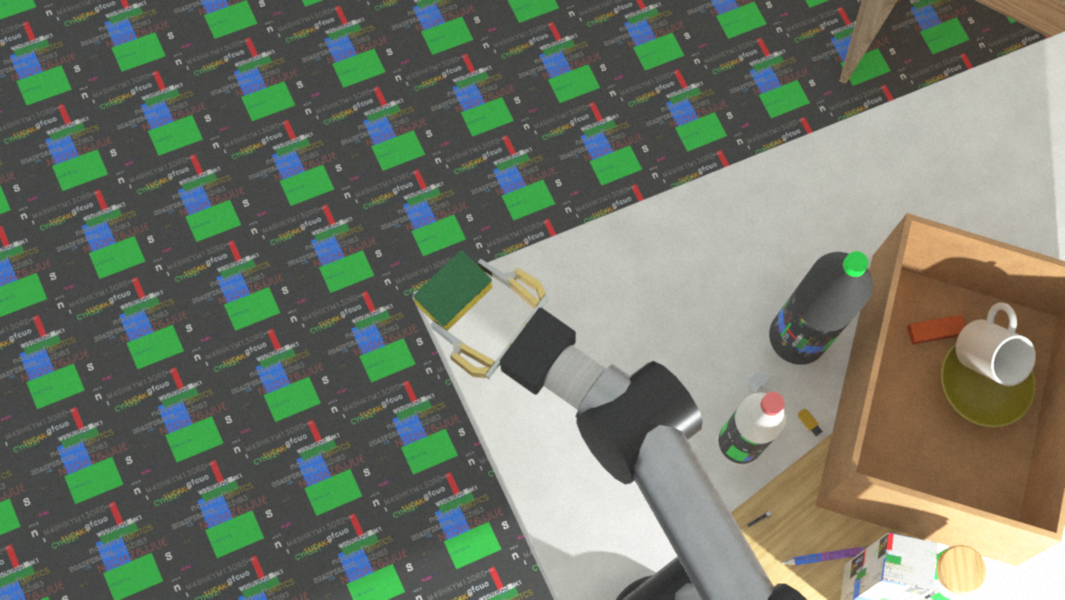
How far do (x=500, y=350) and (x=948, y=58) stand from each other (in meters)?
1.493

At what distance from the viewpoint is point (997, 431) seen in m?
2.731

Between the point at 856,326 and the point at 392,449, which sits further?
the point at 392,449

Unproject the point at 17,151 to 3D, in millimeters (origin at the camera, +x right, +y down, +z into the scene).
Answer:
(-950, -273, 3462)

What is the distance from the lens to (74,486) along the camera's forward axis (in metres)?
3.269

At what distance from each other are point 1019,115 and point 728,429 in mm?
742

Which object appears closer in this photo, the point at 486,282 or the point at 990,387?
the point at 486,282

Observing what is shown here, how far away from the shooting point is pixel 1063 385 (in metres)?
2.674

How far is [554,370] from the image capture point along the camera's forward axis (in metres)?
2.361

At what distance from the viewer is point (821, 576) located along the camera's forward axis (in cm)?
263.0

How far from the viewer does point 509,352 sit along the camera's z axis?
2.371 metres

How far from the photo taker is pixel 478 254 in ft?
11.485

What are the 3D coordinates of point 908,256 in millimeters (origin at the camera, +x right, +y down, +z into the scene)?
(552, -64, 2751)

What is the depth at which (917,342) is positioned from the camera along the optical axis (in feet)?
9.026

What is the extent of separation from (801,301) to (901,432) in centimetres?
28.9

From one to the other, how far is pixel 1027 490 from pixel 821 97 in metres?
1.214

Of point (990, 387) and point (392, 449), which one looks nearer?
point (990, 387)
